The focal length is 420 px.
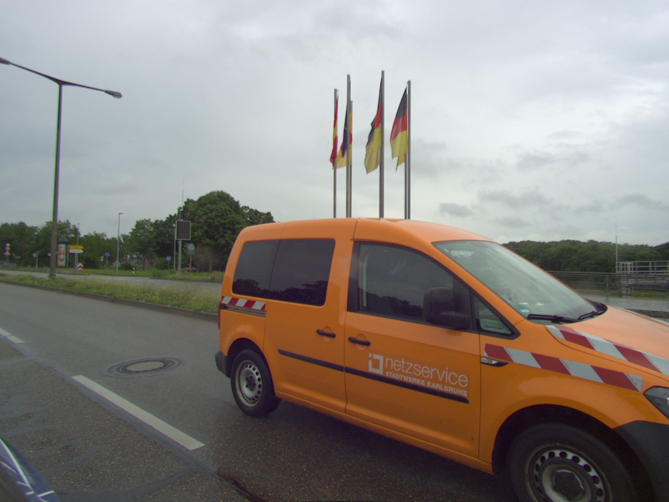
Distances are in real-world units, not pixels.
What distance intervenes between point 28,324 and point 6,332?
2.96 ft

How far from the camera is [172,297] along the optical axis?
12.2 m

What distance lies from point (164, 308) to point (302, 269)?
8.67 metres

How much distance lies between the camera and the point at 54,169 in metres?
20.7

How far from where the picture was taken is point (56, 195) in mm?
20696

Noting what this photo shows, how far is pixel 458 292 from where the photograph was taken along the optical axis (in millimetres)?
3839

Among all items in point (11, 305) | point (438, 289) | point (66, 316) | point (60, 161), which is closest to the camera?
point (438, 289)

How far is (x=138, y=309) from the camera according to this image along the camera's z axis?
446 inches

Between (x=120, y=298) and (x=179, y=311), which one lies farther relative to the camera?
(x=120, y=298)

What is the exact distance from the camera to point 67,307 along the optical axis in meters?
12.1

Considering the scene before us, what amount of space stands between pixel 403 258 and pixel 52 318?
912 centimetres

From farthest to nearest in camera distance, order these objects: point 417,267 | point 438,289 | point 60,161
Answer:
1. point 60,161
2. point 417,267
3. point 438,289

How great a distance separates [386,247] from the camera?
467 centimetres

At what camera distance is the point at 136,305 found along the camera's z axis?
12182 mm

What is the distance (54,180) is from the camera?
2072 centimetres

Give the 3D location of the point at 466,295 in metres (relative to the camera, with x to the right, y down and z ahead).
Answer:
(1.19, 0.39, 3.74)

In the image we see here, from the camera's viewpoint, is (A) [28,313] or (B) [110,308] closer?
(A) [28,313]

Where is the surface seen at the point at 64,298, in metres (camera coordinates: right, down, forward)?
(-9.23, 1.59, 14.50)

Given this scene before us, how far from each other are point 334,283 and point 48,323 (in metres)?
7.68

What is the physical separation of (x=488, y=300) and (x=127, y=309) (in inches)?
410

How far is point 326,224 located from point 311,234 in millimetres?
737

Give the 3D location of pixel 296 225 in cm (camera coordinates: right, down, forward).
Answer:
(-37, -24, 414)

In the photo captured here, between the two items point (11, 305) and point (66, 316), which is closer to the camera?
point (66, 316)
